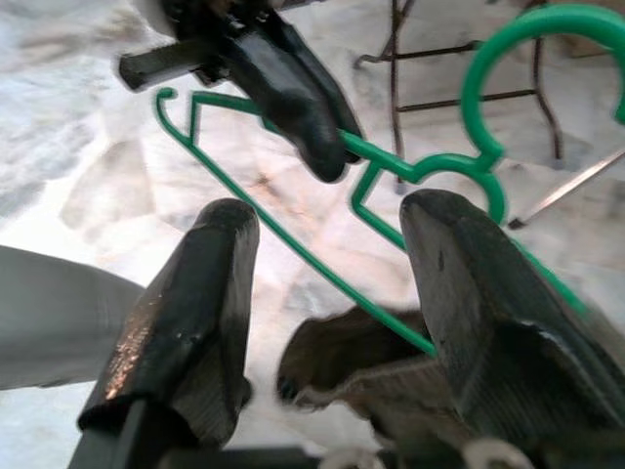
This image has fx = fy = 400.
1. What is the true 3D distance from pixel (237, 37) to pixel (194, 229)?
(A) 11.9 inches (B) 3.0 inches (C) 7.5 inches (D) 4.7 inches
D
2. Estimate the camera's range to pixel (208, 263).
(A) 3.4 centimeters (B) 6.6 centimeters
B
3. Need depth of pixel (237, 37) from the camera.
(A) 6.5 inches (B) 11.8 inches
A
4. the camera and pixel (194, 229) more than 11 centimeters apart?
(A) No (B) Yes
A
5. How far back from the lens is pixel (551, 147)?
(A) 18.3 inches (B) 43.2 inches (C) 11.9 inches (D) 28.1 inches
B
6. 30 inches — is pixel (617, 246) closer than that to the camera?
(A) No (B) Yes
A
